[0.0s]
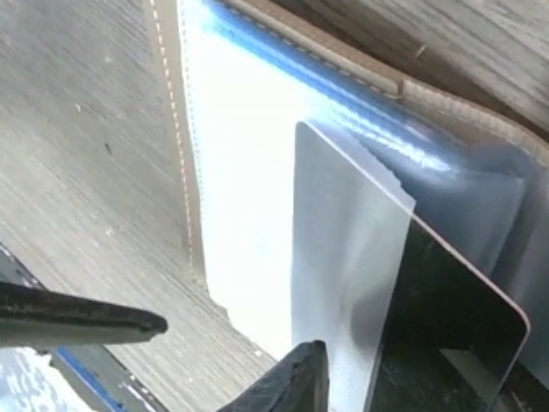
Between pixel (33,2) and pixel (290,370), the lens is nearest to pixel (290,370).
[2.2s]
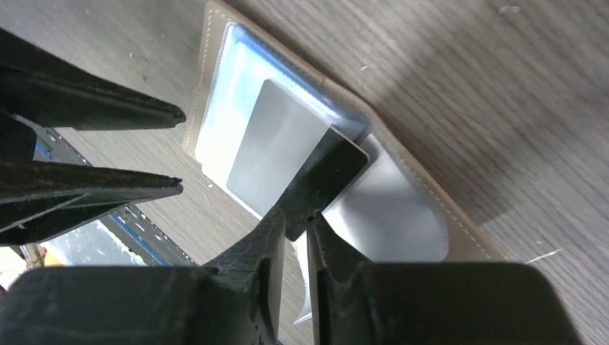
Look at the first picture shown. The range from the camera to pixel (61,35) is 21.9 centimetres.
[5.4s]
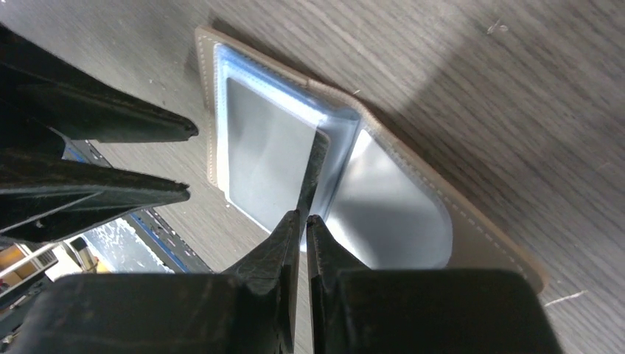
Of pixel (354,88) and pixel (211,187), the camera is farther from pixel (211,187).
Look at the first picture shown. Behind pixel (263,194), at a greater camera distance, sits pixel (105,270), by 14.0 centimetres.
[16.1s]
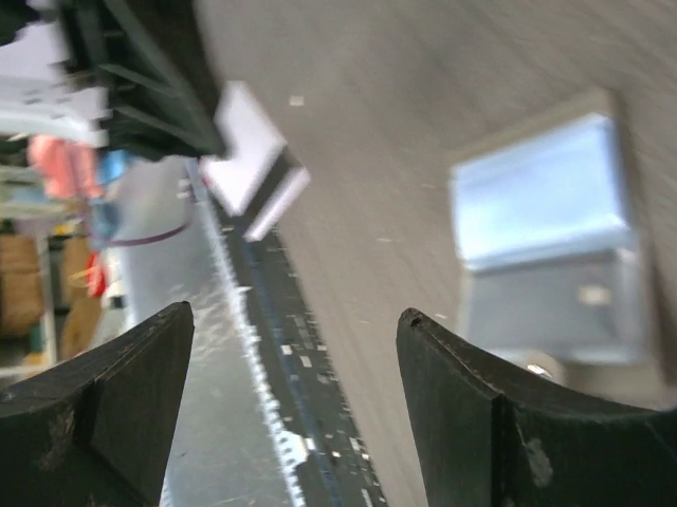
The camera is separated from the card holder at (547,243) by 26.6 centimetres.
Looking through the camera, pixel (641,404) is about 23.5 centimetres away.
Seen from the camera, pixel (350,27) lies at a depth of 41.1 centimetres.
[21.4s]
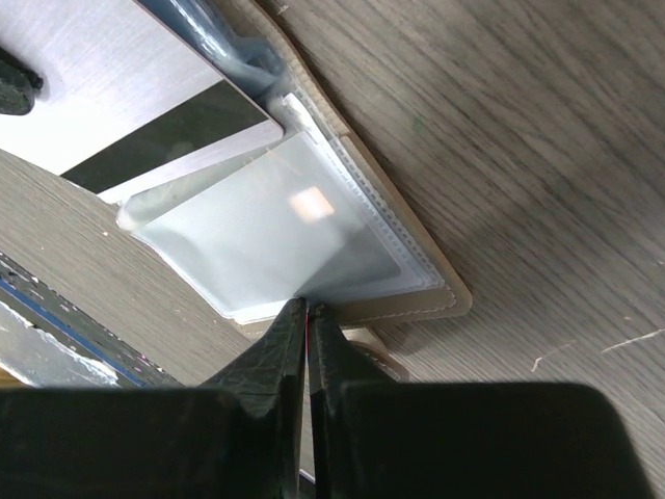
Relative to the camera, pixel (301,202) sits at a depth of 11.4 centimetres.
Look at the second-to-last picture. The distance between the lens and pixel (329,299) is 42.3 centimetres.
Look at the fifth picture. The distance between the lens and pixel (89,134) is 11.2 centimetres.
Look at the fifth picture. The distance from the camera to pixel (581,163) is 8.2 centimetres.
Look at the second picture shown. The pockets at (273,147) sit 14.5 centimetres from the camera.
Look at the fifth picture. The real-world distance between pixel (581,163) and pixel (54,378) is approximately 61.2 centimetres.
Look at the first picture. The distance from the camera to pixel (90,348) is 39.5 centimetres.
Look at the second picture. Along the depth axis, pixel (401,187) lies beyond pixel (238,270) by 5.2 centimetres.
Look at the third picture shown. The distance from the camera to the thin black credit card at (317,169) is 12.8 centimetres.
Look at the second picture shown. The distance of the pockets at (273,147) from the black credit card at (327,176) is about 2.9 centimetres.
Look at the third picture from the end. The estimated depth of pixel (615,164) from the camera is 8.4 centimetres.
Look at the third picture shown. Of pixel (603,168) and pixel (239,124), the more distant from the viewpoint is pixel (239,124).
